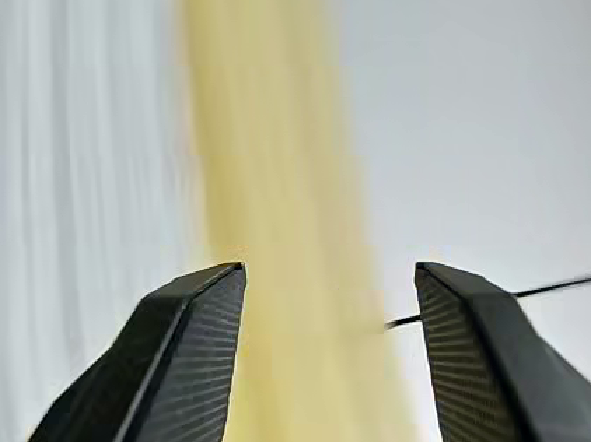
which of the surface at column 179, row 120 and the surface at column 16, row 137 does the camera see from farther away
The surface at column 179, row 120

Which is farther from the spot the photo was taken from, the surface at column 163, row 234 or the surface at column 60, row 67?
The surface at column 163, row 234

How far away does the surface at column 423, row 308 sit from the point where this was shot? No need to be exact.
9 centimetres

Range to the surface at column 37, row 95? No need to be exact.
20 centimetres

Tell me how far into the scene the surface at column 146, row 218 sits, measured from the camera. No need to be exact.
24 centimetres

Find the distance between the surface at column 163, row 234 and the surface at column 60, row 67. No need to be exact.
9 centimetres

